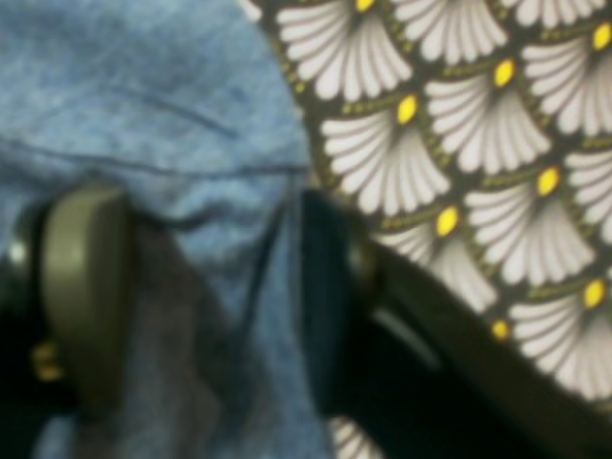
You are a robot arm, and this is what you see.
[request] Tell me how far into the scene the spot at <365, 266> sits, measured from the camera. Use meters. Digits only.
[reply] 0.087
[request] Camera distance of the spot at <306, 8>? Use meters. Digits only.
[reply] 0.131
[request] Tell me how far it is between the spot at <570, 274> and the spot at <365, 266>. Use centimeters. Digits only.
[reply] 7.2
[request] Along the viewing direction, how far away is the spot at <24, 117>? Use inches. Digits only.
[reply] 3.9
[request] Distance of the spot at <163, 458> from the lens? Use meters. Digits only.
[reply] 0.097
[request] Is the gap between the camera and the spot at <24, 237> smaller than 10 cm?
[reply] yes
